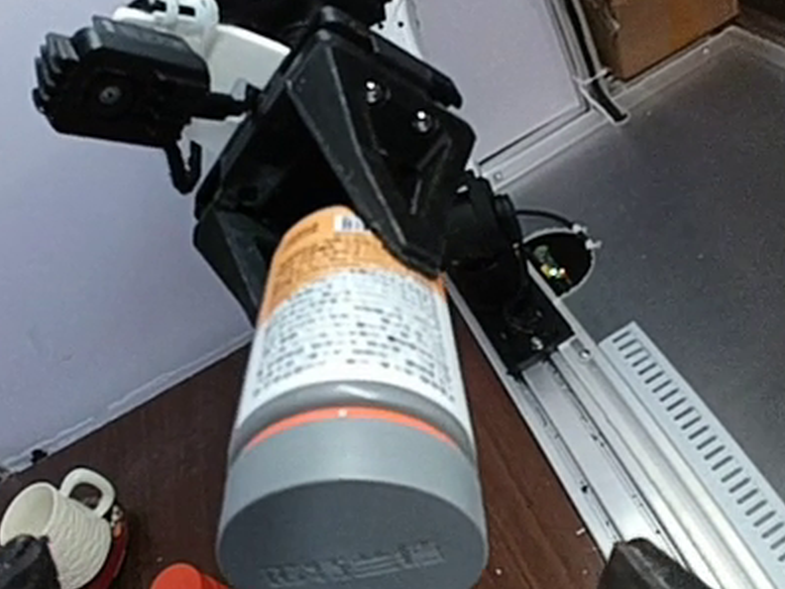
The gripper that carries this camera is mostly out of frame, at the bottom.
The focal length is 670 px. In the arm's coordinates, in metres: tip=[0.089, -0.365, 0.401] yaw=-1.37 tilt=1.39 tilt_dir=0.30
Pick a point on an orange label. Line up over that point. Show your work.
Orange label: at (328, 244)
Spot straight below the gripper: below the image
Offset right in the image ≈ -0.004 m
Offset up in the image ≈ 0.097 m
Image right, in the arm's axes = (cos(yaw), sin(yaw)) = (cos(-1.37), sin(-1.37)) = (0.199, -0.980)
Image up, in the arm's axes = (-sin(yaw), cos(yaw)) = (0.980, 0.199)
Move = offset right × image right + offset up × image up = -0.004 × (0.199, -0.980) + 0.097 × (0.980, 0.199) = (0.094, 0.023) m
Goal = tip + move = (0.089, -0.365) + (0.094, 0.023) = (0.183, -0.342) m
Distance to move = √(0.094² + 0.023²) = 0.097 m
Lined up to begin with (within 0.02 m)? 0.097 ≥ 0.02, so no
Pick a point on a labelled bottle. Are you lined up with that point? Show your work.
Labelled bottle: at (353, 528)
Spot straight below the gripper: below the image
Offset right in the image ≈ 0.000 m
Offset up in the image ≈ 0.015 m
Image right, in the arm's axes = (cos(yaw), sin(yaw)) = (cos(-1.37), sin(-1.37)) = (0.199, -0.980)
Image up, in the arm's axes = (-sin(yaw), cos(yaw)) = (0.980, 0.199)
Move = offset right × image right + offset up × image up = 0.000 × (0.199, -0.980) + 0.015 × (0.980, 0.199) = (0.015, 0.003) m
Goal = tip + move = (0.089, -0.365) + (0.015, 0.003) = (0.104, -0.362) m
Distance to move = √(0.015² + 0.003²) = 0.015 m
Lined up (within 0.02 m)? 0.015 < 0.02, so yes
